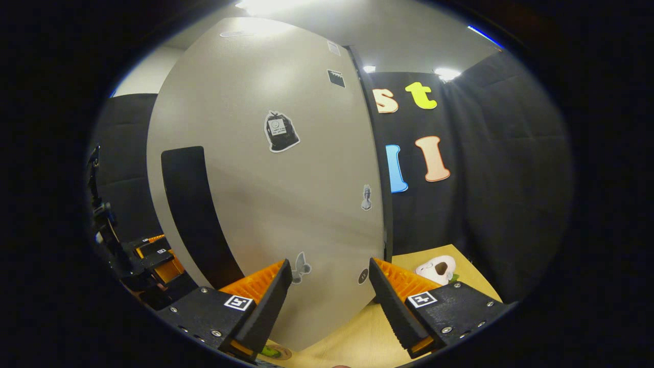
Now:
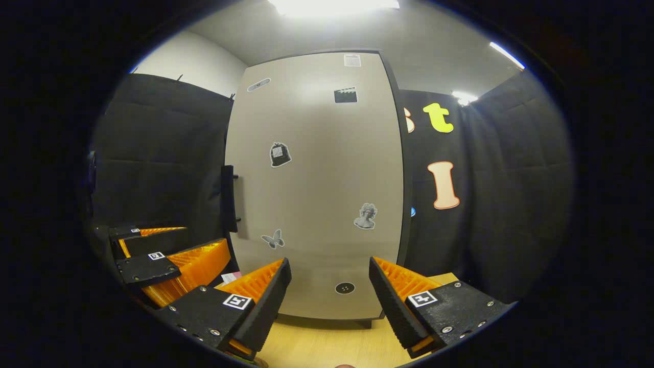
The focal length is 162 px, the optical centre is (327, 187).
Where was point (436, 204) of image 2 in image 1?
[427, 177]
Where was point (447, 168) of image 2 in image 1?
[434, 142]
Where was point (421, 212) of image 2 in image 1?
[413, 186]
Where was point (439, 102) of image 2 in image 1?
[420, 81]
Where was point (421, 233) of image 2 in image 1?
[416, 206]
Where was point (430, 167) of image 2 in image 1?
[418, 142]
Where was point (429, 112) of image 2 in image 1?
[411, 91]
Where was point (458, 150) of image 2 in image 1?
[443, 124]
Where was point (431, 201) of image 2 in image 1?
[423, 174]
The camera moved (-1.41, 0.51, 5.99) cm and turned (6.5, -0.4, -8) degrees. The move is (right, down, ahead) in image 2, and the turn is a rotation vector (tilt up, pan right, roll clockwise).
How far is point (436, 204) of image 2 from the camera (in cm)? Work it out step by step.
Match in image 1: (427, 177)
Lens distortion: too large to triangulate
Depth by eye ≈ 73.5 cm
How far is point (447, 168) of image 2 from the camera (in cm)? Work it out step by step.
Match in image 1: (434, 142)
Lens distortion: too large to triangulate
Depth by eye ≈ 75.4 cm
